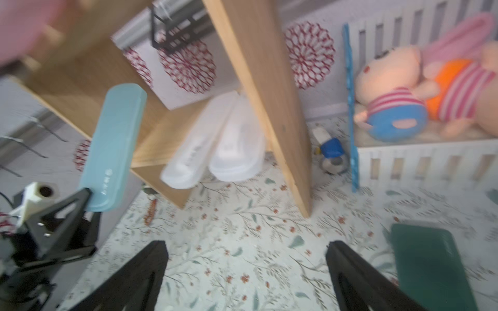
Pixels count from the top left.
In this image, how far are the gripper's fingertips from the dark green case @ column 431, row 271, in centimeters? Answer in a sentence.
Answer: The distance separating the dark green case @ column 431, row 271 from the fingertips is 30.1 centimeters.
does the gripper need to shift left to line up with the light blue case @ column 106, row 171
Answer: yes
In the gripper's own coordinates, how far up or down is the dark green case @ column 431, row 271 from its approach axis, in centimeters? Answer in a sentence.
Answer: The gripper's vertical error to the dark green case @ column 431, row 271, expressed in its own frame, is 15.0 centimeters down.
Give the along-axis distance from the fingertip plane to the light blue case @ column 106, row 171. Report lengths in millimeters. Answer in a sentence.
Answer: The gripper's remaining advance to be level with the light blue case @ column 106, row 171 is 182 millimeters.
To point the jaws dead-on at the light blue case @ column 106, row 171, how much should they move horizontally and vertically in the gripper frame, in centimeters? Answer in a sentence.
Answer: Aligning the claw with the light blue case @ column 106, row 171 in the end effector's frame takes 23.6 centimeters to the left and 6.8 centimeters down.
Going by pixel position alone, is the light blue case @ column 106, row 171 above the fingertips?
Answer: Yes.
